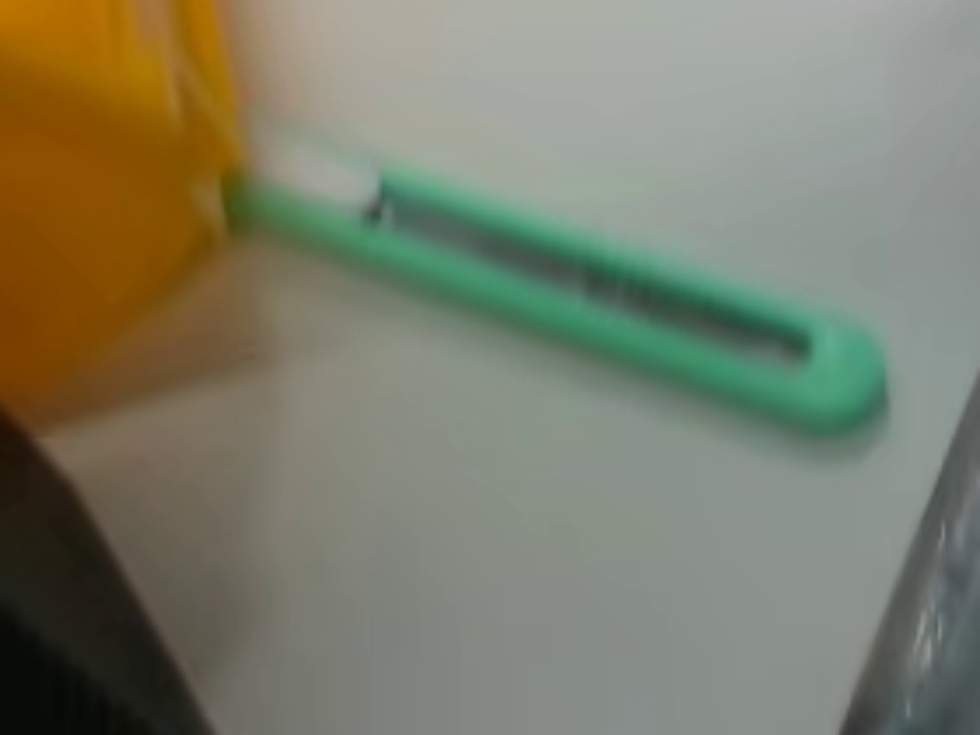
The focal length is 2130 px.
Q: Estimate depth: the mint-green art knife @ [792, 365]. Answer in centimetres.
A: Roughly 28.6 centimetres
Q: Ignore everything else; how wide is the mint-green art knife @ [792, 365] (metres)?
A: Roughly 0.016 metres
